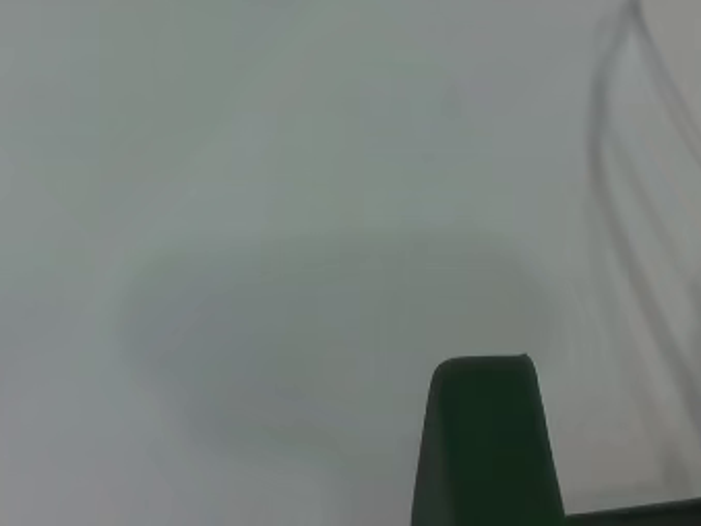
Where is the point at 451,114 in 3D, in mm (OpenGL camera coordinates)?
(28, 41, -354)

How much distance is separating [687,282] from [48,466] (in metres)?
0.16

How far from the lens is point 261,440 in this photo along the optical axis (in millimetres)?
309

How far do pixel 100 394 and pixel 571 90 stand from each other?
0.15 m

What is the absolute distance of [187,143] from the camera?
36.3cm

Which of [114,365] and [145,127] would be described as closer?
[114,365]

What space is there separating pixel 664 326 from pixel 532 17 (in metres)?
0.10

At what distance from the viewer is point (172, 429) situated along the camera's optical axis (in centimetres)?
31.4

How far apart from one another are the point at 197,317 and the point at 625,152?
0.393ft

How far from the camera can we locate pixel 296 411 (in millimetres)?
312

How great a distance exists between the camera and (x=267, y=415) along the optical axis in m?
0.31

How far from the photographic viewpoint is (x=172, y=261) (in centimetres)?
34.1

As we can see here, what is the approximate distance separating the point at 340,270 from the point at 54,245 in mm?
83

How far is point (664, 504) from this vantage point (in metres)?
0.28

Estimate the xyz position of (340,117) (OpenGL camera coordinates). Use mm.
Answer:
(-3, 42, -359)

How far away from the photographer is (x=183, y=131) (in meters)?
0.36

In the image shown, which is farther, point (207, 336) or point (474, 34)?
point (474, 34)

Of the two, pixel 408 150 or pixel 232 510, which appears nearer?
pixel 232 510

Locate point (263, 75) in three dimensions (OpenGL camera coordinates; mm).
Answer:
(-26, 56, -372)

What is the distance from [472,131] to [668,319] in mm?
75

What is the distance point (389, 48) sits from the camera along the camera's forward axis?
370 millimetres
